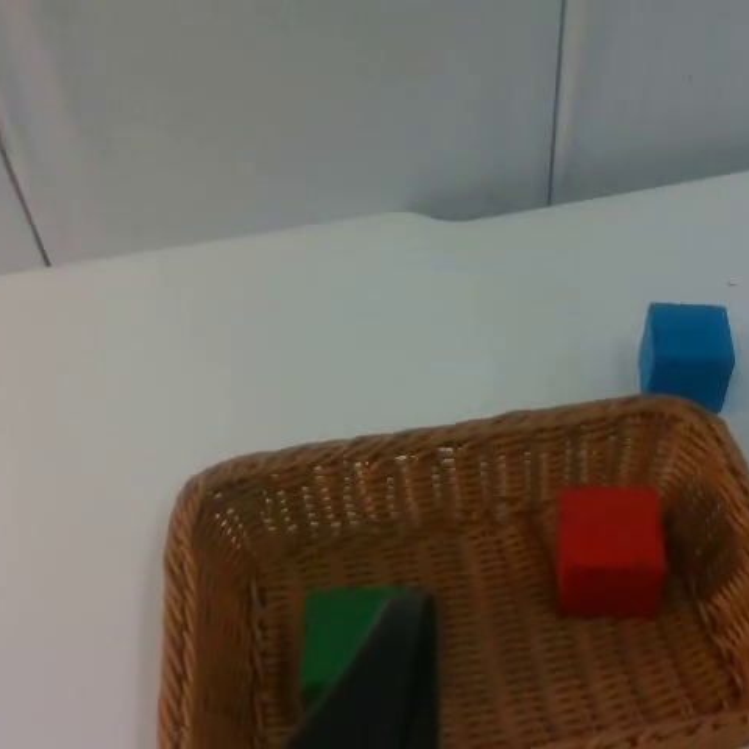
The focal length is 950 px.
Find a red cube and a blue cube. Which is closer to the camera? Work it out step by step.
Red cube: at (609, 534), depth ~ 46.7 cm
Blue cube: at (685, 350), depth ~ 58.0 cm
Compare the depths: 46.7 < 58.0
Closer: red cube
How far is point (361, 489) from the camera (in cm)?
51.3
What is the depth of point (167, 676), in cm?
41.5
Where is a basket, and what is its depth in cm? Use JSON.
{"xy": [443, 507], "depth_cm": 52.6}
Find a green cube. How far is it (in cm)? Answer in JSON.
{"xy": [342, 615], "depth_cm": 43.8}
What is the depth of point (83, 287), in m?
0.69
